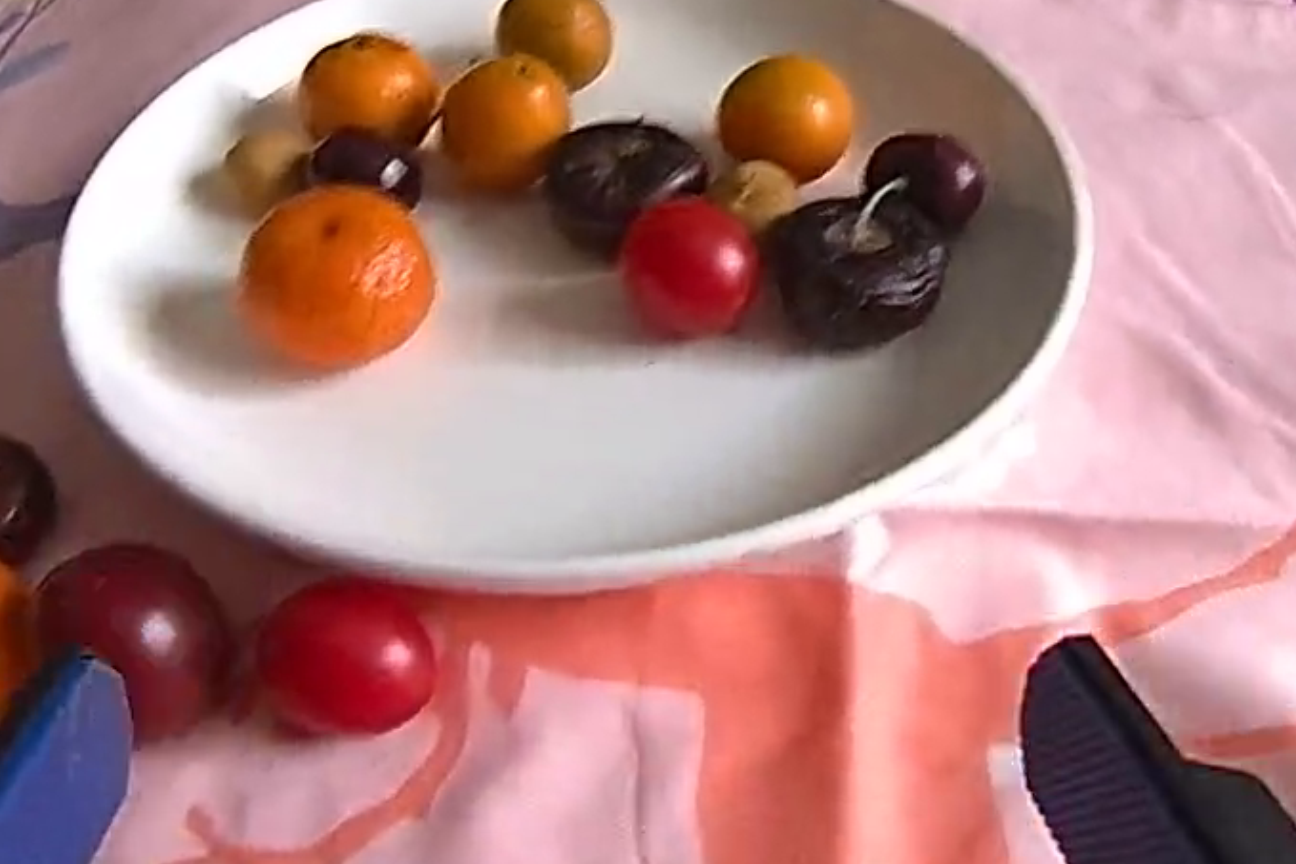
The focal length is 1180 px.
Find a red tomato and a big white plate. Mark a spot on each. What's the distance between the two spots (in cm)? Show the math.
Red tomato: pixel (688, 267), depth: about 26.0 cm
Big white plate: pixel (983, 325), depth: about 25.3 cm
Gap across the image: about 6.8 cm
Depth gap = 26.0 - 25.3 = 0.7 cm
Straight-line distance = sqrt(gap across the image^2 + depth gap^2) = sqrt(6.8^2 + 0.7^2) = 6.8 cm
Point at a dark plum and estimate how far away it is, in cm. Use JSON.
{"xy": [144, 634], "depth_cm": 19.6}
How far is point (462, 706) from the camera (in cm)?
21.5
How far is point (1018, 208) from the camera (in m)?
0.28
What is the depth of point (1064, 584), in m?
0.22
